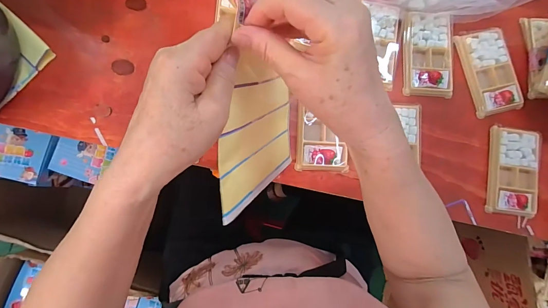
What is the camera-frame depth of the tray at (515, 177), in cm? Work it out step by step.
Opposite edges: (515, 128), (510, 214)
True span across the view ≈ 13.4 cm
Span in pixels = √((515 - 510)² + (214 - 128)²) = 86 px
Focal length ≈ 290 px
Depth = focal length · true span / span in pixels = 290 · 13.4 / 86 = 45.2 cm
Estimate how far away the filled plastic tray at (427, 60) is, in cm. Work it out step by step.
Opposite edges: (427, 13), (427, 95)
True span across the view ≈ 13.2 cm
Span in pixels = 95 - 13 = 82 px
Depth = focal length · true span / span in pixels = 290 · 13.2 / 82 = 46.7 cm
